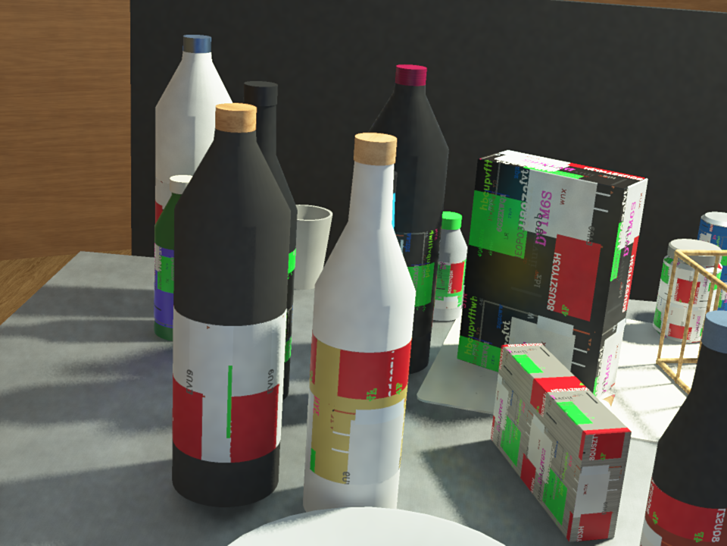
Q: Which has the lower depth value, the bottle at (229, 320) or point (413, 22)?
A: the bottle at (229, 320)
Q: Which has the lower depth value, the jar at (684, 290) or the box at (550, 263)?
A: the box
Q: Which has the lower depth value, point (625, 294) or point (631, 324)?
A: point (625, 294)
